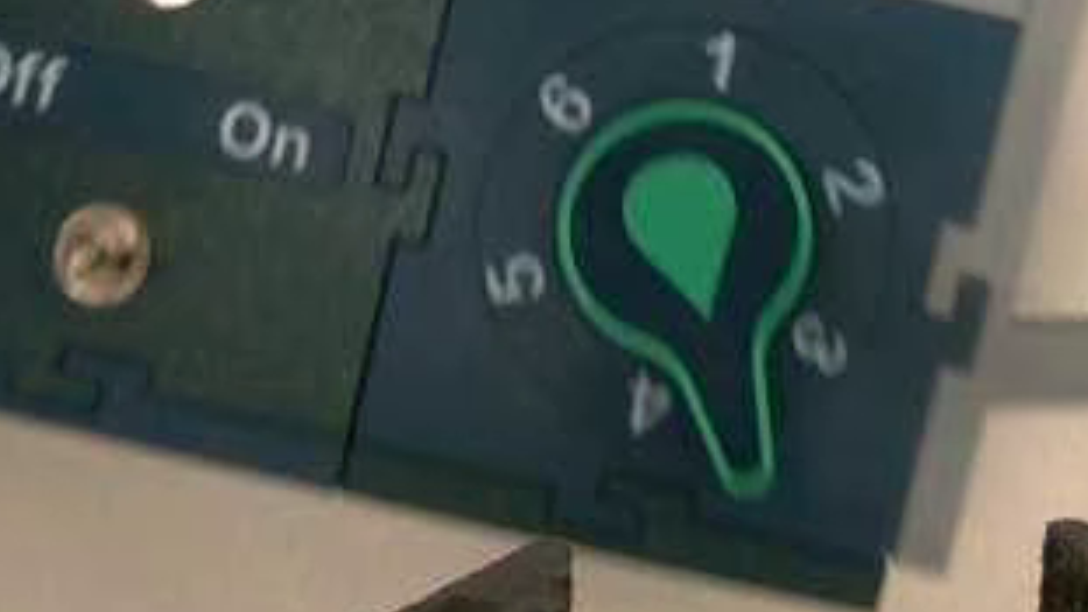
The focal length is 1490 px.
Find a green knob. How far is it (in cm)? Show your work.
Location: (690, 260)
Edges: (578, 300), (799, 300)
Apparent size = 799 - 578 = 221 px
Actual size ≈ 3.6 cm
Depth = focal length · actual size / apparent size = 1490 · 3.6 / 221 = 24.3 cm
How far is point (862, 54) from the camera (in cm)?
26.4
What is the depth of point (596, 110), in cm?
26.4
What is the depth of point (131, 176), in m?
0.26
